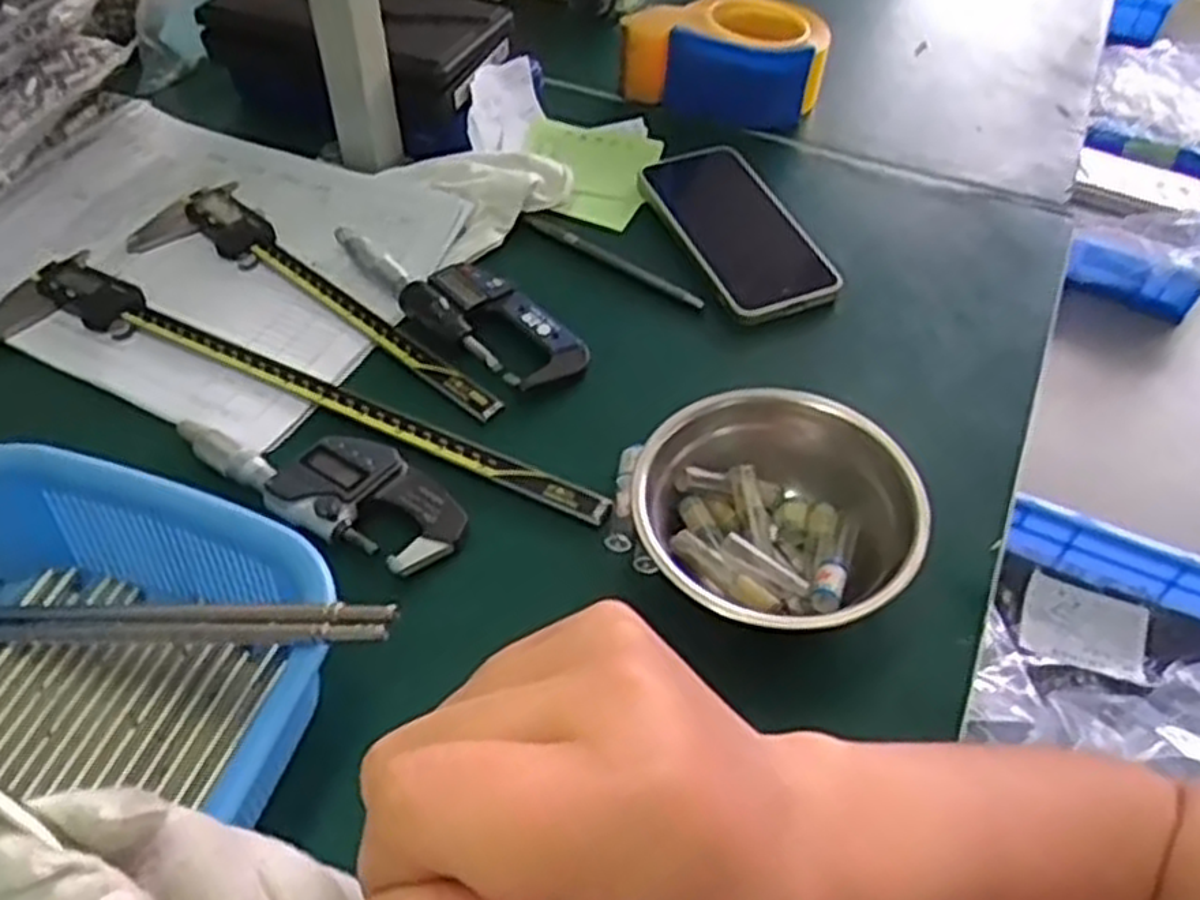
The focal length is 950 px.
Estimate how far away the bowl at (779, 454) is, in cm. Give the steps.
Opposite edges: (630, 508), (932, 508)
Physical size across the line of sight ≈ 13.9 cm
Size in the image = 932 − 630 = 302 px
Distance = focal length × physical size / size in the image = 950 × 13.9 / 302 = 43.7 cm
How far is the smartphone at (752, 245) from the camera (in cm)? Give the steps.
Opposite edges: (677, 155), (802, 311)
Physical size across the line of sight ≈ 12.7 cm
Size in the image = √((802 − 677)² + (311 − 155)²) = 200 px
Distance = focal length × physical size / size in the image = 950 × 12.7 / 200 = 60.3 cm
